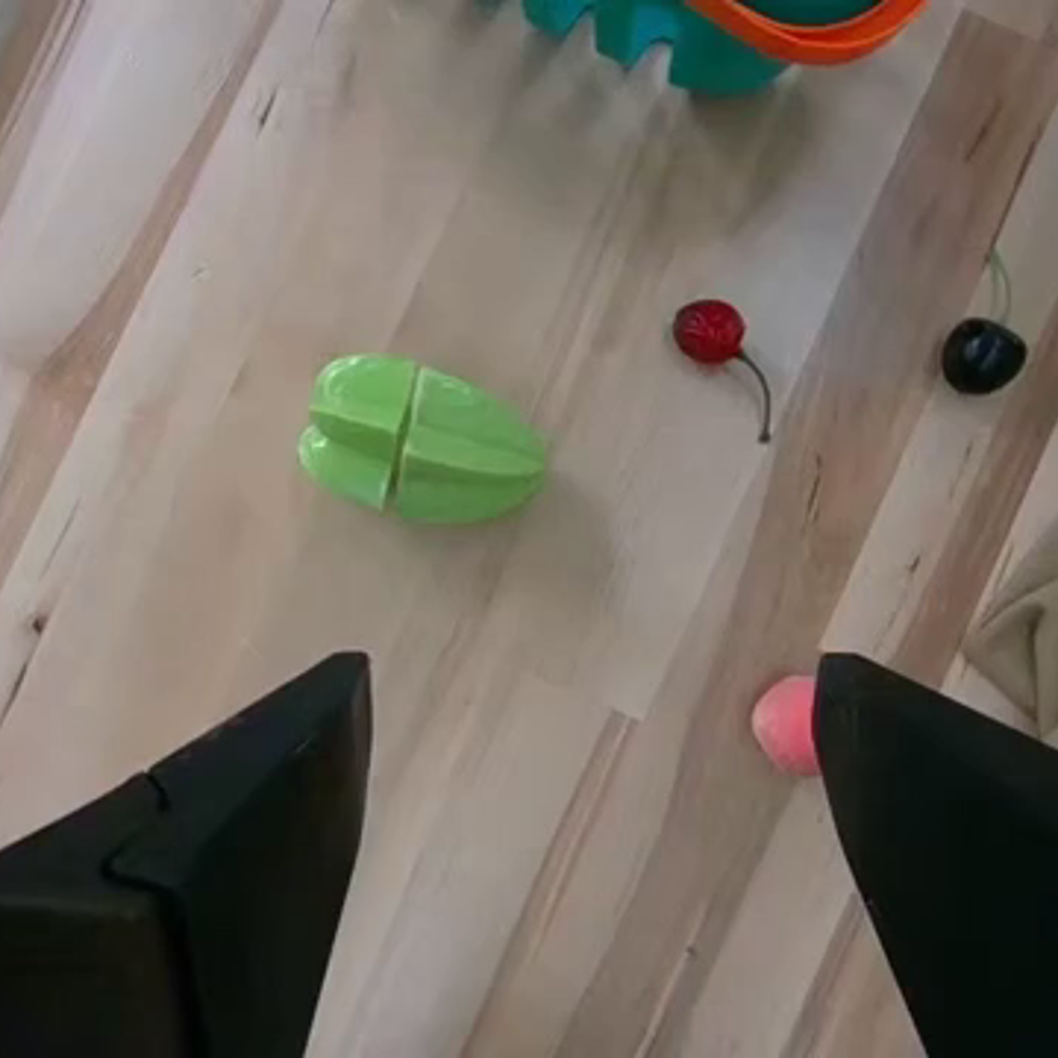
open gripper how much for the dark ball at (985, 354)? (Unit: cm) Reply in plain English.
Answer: The span of the dark ball at (985, 354) from edge to edge is 2.5 cm.
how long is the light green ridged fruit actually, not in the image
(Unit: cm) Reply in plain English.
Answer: The true length of the light green ridged fruit, not its pixel size, is 7.6 cm.
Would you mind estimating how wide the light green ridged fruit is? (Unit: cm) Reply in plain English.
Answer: The light green ridged fruit is roughly 4.6 cm across.
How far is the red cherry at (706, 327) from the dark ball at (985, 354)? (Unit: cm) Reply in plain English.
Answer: The distance separating the red cherry at (706, 327) and the dark ball at (985, 354) is roughly 9.2 cm.
